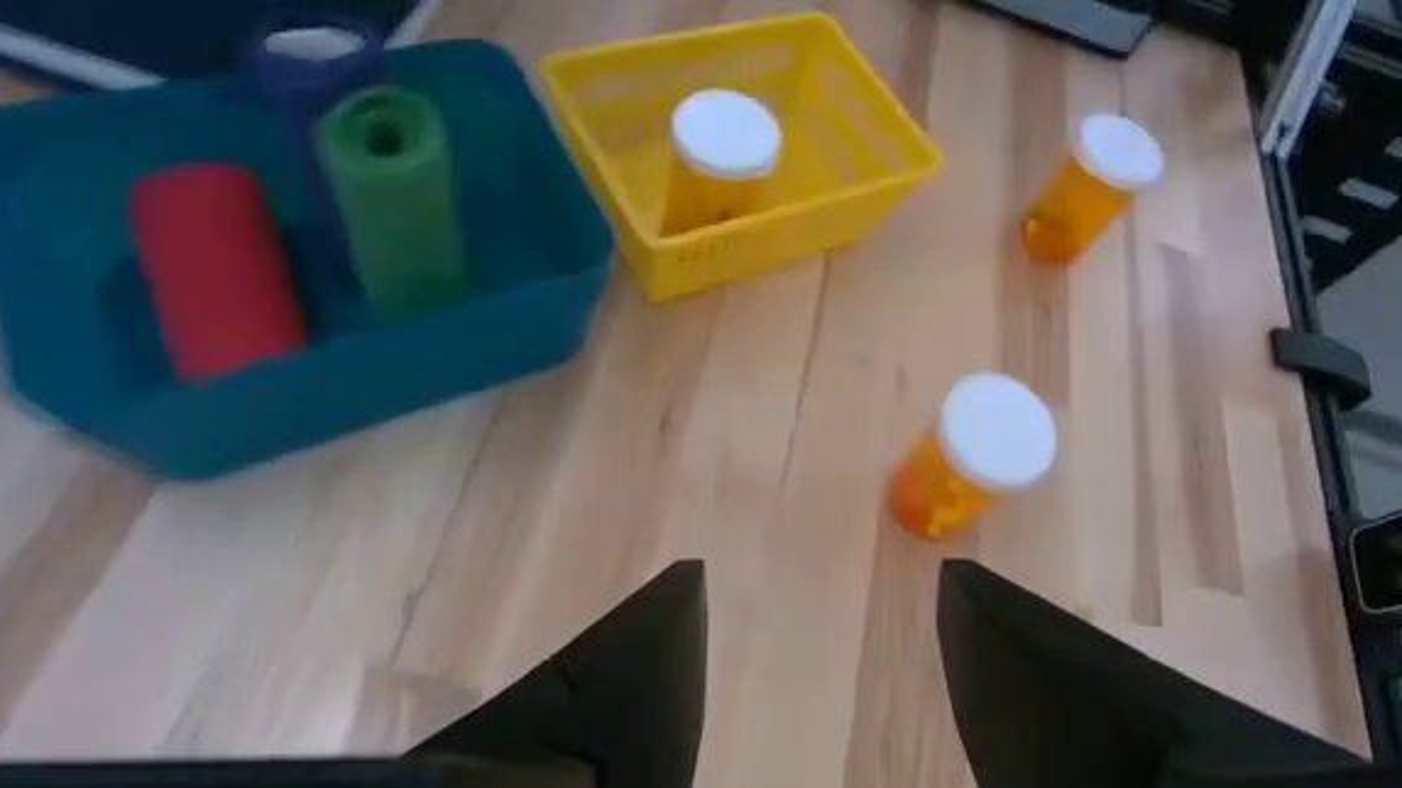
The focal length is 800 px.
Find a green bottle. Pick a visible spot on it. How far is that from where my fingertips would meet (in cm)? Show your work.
Where the fingertips would meet: at (834, 587), depth ~ 11.0 cm
Green bottle: at (395, 197), depth ~ 24.2 cm
Ahead = object depth - fingertip depth = 24.2 - 11.0 = 13.2 cm
Right of the fingertips ~ -12.2 cm
Down from the fingertips ~ -9.6 cm
Straight-line distance = sqrt(ahead**2 + right**2 + down**2) = sqrt(13.2**2 + (-12.2)**2 + (-9.6)**2) = 20.4 cm
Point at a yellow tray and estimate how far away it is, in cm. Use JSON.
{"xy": [818, 101], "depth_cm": 41.0}
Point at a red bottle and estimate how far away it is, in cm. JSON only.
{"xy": [214, 265], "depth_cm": 28.0}
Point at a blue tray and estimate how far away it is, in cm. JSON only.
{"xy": [121, 405], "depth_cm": 22.7}
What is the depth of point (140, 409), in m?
0.229
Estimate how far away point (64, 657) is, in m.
0.250
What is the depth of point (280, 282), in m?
0.291
